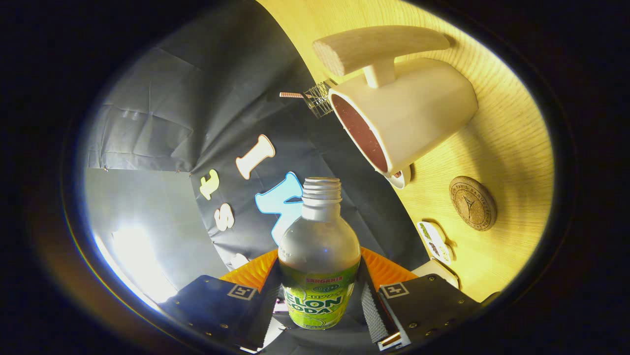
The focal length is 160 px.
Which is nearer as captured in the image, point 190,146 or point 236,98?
point 236,98

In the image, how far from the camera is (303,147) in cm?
73.5

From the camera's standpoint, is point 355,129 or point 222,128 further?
point 222,128

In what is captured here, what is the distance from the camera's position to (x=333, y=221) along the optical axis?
107 mm

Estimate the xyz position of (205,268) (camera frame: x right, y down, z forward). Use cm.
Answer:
(-93.8, 80.6, 90.4)

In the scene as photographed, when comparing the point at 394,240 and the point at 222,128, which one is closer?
the point at 394,240

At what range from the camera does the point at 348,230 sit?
10.9 centimetres

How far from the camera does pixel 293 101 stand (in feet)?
2.560

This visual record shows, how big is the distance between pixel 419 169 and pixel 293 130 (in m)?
0.663

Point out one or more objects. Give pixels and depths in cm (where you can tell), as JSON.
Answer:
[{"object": "bottle", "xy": [320, 256], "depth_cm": 9.2}, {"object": "round cork coaster", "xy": [472, 203]}, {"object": "cup", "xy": [409, 118], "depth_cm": 6.2}, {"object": "wooden table", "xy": [512, 142]}]

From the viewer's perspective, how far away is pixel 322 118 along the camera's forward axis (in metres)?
0.703

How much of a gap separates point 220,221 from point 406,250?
1165 mm

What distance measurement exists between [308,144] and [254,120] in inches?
16.88

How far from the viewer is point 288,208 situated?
747 millimetres

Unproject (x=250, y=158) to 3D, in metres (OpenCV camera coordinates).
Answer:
(-0.401, -0.171, 0.873)

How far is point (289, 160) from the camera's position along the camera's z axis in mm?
761

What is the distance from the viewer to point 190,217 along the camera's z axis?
3.549ft

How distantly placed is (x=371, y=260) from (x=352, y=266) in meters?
0.020
